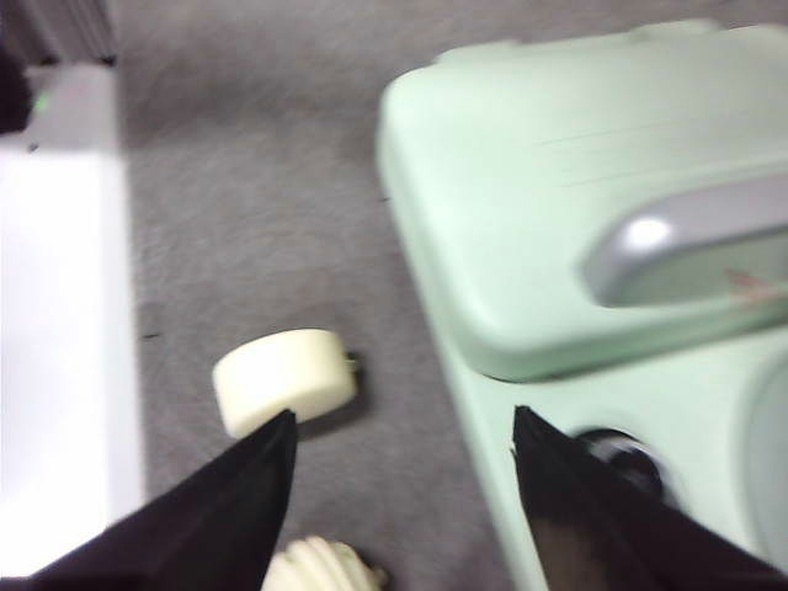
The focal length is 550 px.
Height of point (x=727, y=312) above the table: 81 millimetres
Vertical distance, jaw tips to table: 157 millimetres
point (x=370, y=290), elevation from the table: 0 millimetres
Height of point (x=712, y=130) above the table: 92 millimetres
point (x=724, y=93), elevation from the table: 90 millimetres
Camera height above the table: 279 millimetres
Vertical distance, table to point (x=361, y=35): 0 millimetres
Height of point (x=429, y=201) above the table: 85 millimetres
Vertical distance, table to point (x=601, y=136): 91 millimetres
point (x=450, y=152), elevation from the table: 88 millimetres
